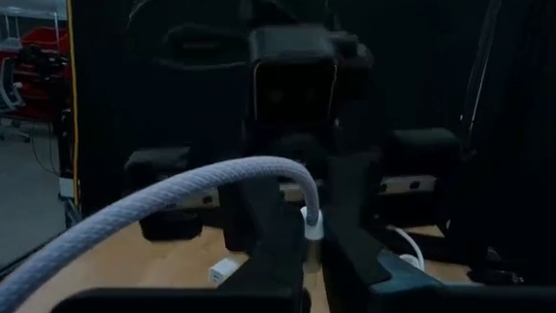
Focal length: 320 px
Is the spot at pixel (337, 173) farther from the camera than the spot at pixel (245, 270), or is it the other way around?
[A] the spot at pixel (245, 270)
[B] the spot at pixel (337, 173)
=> B
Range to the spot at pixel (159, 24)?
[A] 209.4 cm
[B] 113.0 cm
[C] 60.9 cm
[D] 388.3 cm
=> B
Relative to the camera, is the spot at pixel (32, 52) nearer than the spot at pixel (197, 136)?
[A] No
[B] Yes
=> A
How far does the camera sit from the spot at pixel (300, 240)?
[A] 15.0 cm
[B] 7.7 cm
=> B
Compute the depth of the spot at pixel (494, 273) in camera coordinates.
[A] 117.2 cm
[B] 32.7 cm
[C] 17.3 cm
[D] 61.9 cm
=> D
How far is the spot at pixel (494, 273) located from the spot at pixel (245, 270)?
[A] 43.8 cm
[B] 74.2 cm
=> B
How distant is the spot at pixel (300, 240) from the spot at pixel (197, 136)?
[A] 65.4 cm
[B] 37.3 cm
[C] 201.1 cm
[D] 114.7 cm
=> D
